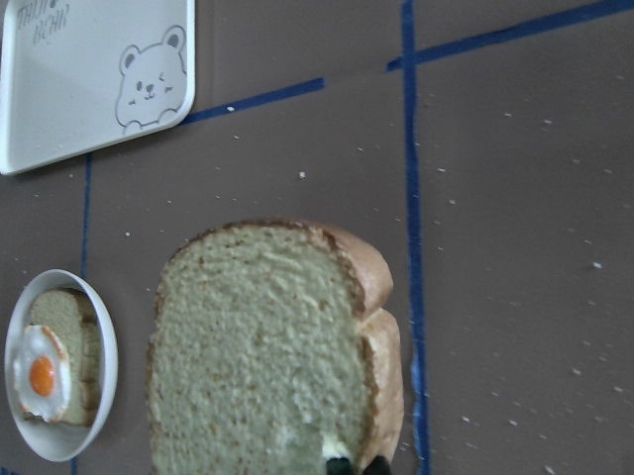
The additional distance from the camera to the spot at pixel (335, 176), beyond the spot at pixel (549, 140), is 0.078 m.
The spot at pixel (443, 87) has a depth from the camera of 0.322 m.
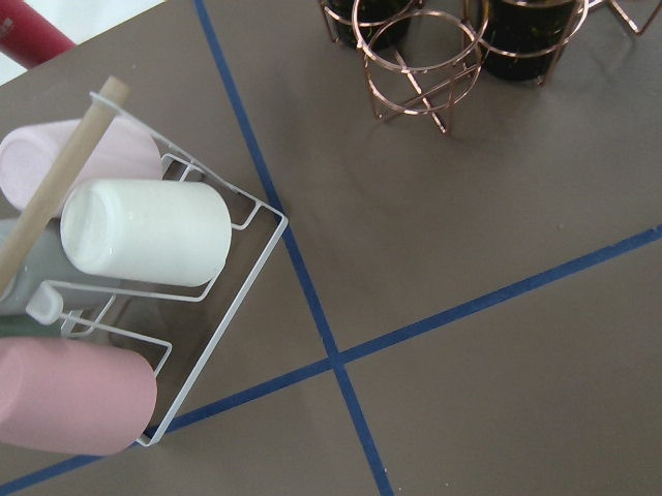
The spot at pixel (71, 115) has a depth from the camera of 0.483 m.
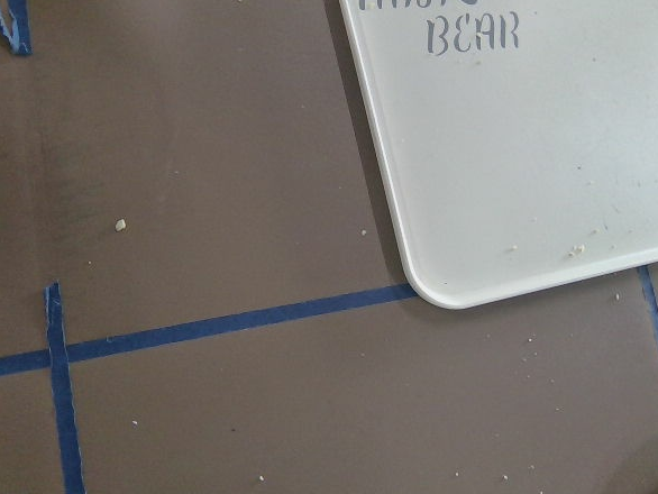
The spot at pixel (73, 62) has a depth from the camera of 0.311 m.
